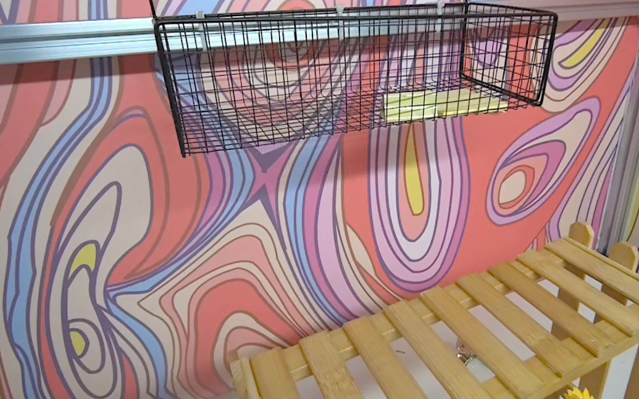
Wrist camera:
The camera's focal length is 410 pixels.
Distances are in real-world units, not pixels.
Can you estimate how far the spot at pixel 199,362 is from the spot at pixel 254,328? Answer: 8.5 centimetres
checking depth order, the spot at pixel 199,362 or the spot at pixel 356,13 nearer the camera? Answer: The spot at pixel 356,13
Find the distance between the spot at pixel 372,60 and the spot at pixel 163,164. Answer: 28.7 centimetres
